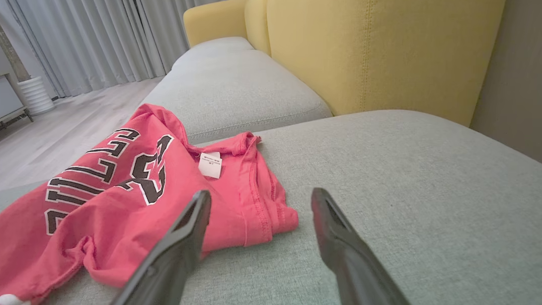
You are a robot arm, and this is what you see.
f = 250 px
Distance of the spot at (473, 211) from the lens? Tell me briefly.
Answer:
From the lens, the spot at (473, 211) is about 20.4 centimetres away.
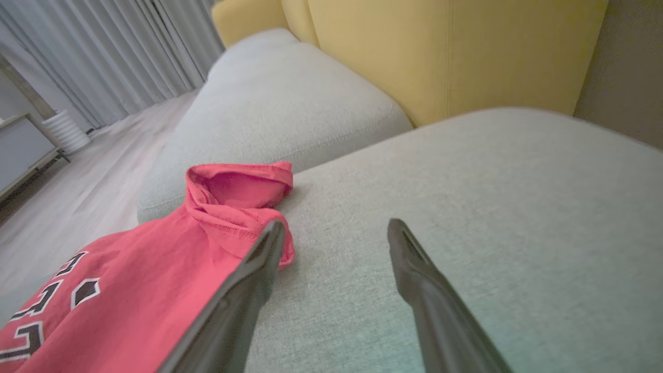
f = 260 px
Distance of the spot at (224, 42) from the lens? Tell me briefly.
Answer:
From the lens, the spot at (224, 42) is about 223.3 centimetres away.
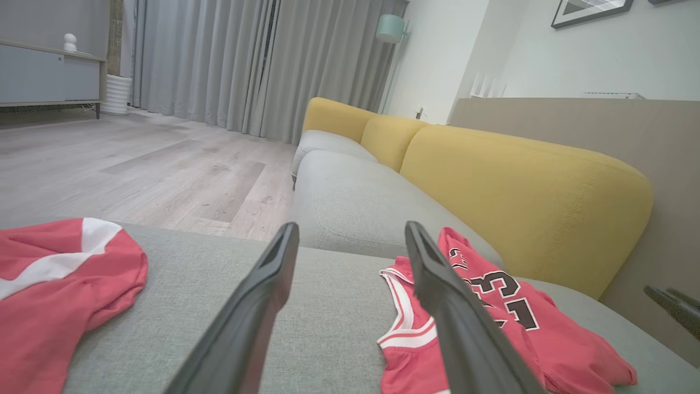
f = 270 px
Distance of the spot at (427, 86) from the lens? Tell me briefly.
Answer:
From the lens, the spot at (427, 86) is about 225.0 centimetres away.
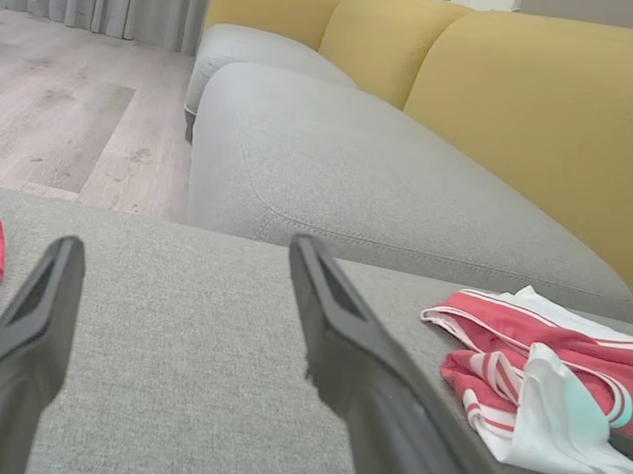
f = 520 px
Distance of the spot at (185, 10) from the lens? Tell me briefly.
Answer:
From the lens, the spot at (185, 10) is about 331.0 centimetres away.
